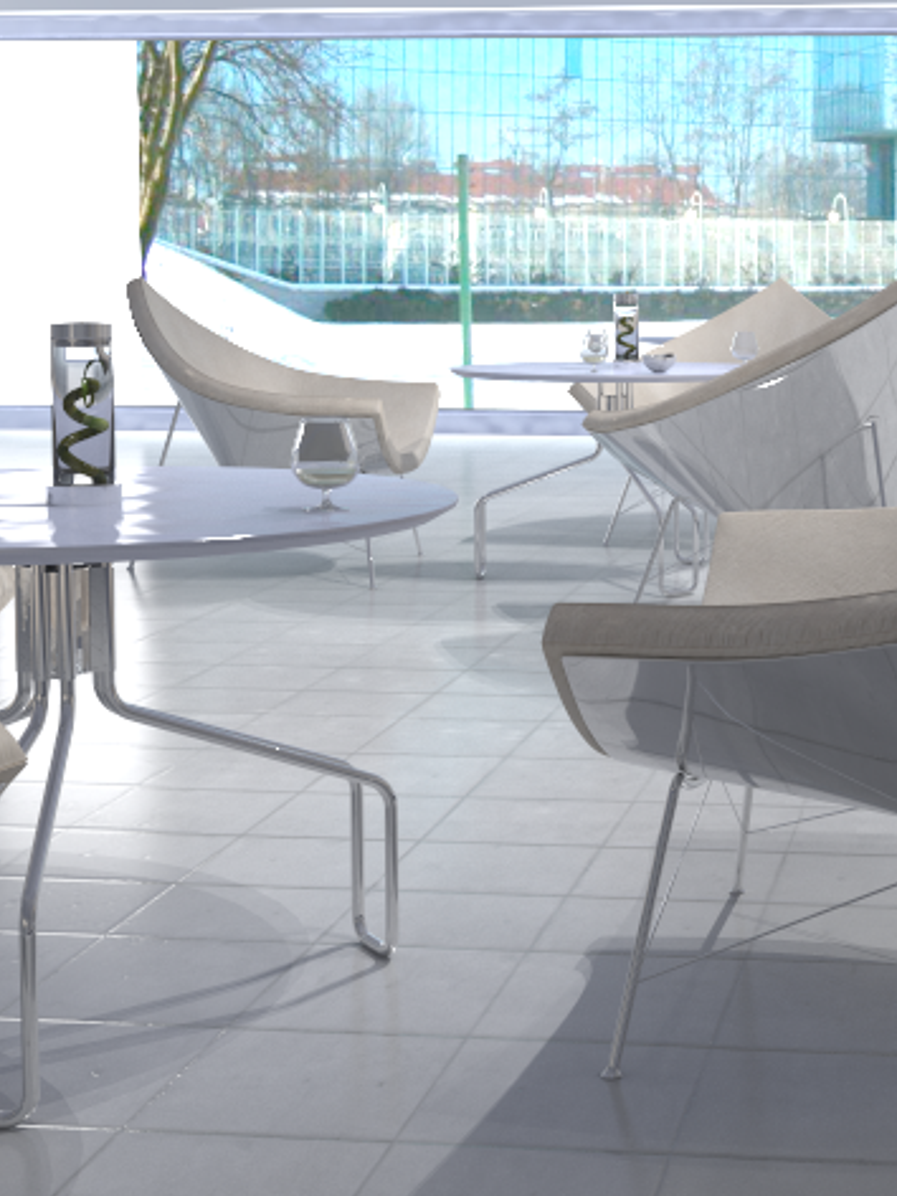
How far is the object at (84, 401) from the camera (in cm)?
229.7
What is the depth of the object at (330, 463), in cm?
224.2
